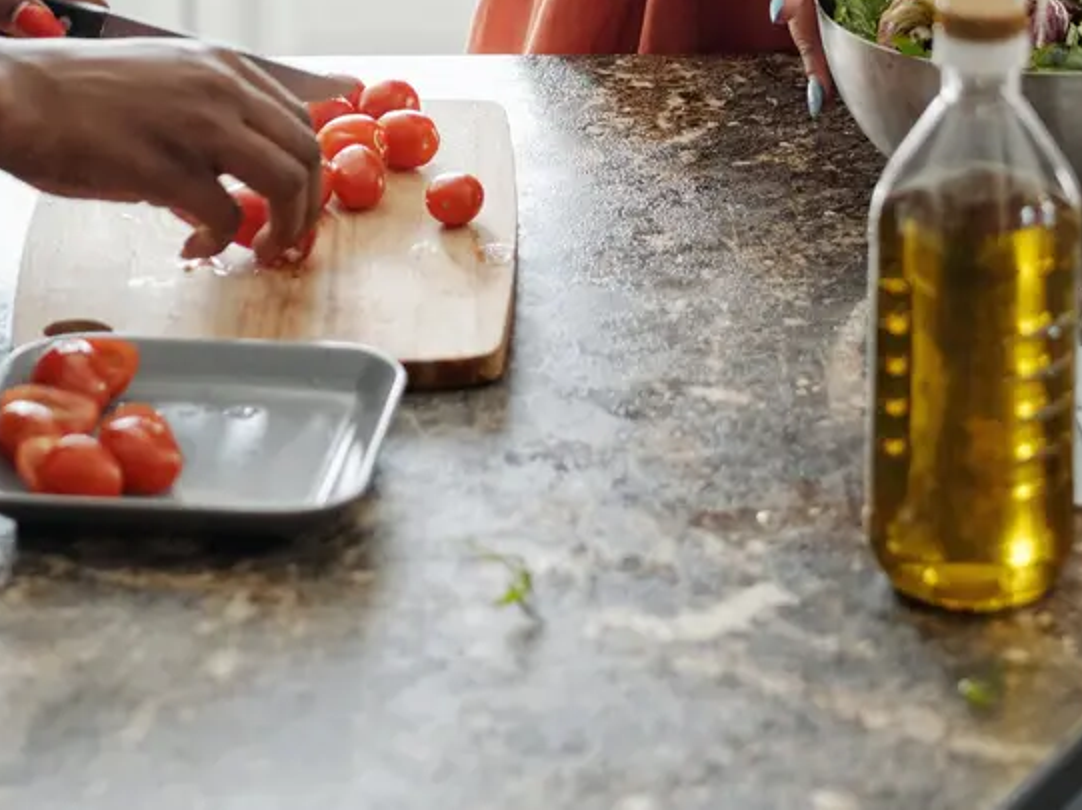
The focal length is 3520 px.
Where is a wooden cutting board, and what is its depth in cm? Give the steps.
Location: (317, 301)
Opposite edges: (21, 289), (517, 257)
Size in the image = sqrt((517 - 21)^2 + (289 - 257)^2) = 497 px
Actual size ≈ 25.5 cm
Distance = focal length * actual size / size in the image = 3520 * 25.5 / 497 = 180.6 cm
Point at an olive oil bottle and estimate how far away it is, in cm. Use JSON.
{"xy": [975, 331], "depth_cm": 143.8}
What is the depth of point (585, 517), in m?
1.560
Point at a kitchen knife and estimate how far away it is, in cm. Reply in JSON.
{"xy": [75, 23], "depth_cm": 200.0}
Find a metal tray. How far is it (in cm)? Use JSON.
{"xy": [223, 431], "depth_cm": 161.7}
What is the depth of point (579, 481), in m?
1.591
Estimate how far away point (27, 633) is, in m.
1.477
